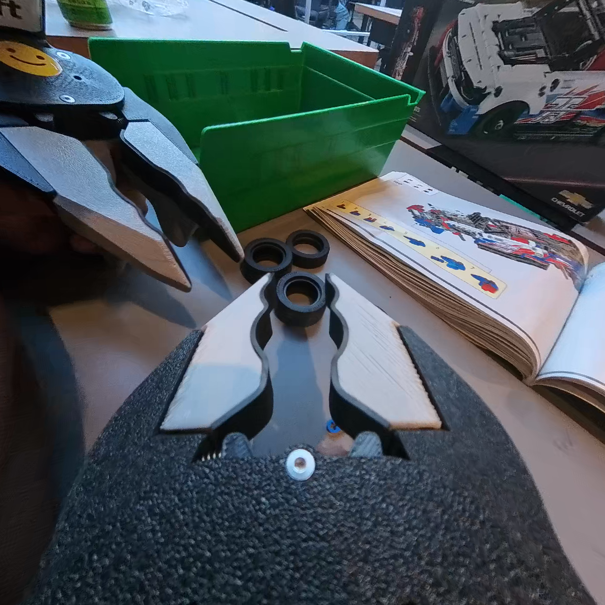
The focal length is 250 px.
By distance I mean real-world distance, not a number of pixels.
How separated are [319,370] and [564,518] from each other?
6.63 inches

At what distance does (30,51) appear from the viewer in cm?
13.3

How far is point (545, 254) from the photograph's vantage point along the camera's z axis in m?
0.254

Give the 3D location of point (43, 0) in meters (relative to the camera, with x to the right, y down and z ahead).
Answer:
(-0.139, -0.162, 0.136)

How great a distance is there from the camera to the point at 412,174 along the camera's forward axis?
395 millimetres

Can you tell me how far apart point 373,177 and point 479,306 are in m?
0.244

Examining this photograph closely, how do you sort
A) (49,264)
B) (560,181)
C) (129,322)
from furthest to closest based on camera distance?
(560,181) > (49,264) > (129,322)

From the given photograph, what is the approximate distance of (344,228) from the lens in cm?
27.0

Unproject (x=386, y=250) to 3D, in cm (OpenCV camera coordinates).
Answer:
(8.0, -5.0, 24.3)

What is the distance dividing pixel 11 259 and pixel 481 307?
0.379 m

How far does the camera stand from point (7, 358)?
0.161 meters

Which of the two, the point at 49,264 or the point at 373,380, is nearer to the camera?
the point at 373,380

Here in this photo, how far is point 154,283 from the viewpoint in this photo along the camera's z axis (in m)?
0.211

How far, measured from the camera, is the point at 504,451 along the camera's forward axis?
58mm

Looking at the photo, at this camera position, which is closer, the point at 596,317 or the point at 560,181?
the point at 596,317

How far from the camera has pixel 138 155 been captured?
0.140m

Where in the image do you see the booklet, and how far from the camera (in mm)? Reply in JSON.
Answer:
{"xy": [458, 278], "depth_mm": 220}

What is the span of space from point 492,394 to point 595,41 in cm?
45.7
